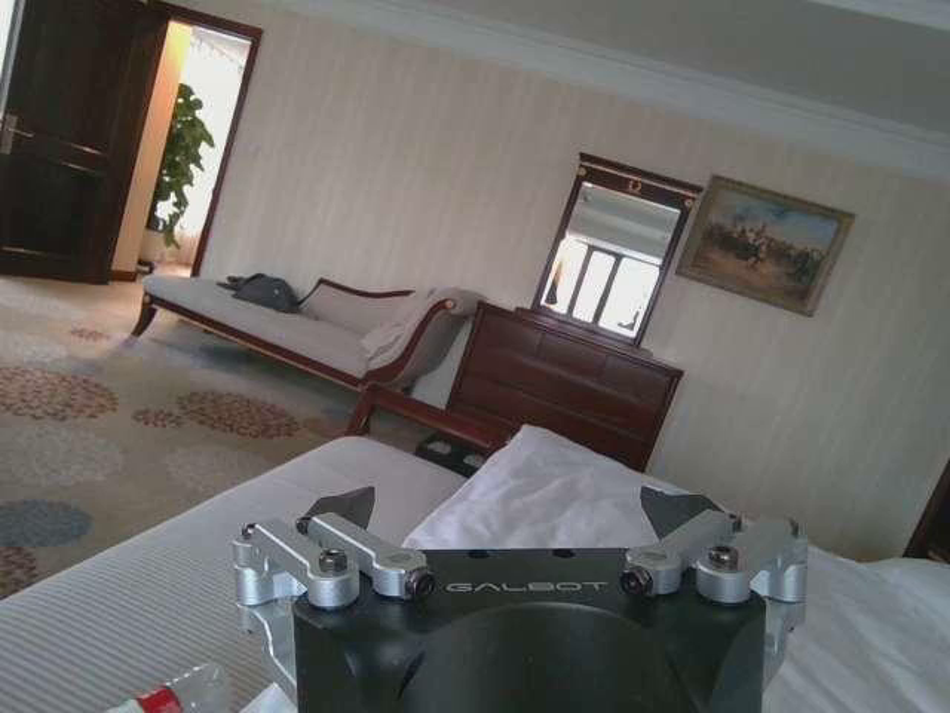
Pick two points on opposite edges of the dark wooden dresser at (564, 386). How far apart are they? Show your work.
Physical span ≈ 113.3 cm
Opposite edges: (464, 352), (662, 421)
Span in pixels = √((662 − 464)² + (421 − 352)²) = 210 px
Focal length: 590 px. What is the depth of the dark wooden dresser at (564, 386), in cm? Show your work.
Distance = focal length × physical span ÷ span in pixels = 590 × 113.3 ÷ 210 = 318.3 cm
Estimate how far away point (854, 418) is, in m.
3.334
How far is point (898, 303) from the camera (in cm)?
324.2
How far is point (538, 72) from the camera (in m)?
3.545
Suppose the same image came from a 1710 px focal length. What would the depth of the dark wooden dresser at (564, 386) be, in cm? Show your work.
Distance = focal length × physical span ÷ span in pixels = 1710 × 113.3 ÷ 210 = 922.6 cm
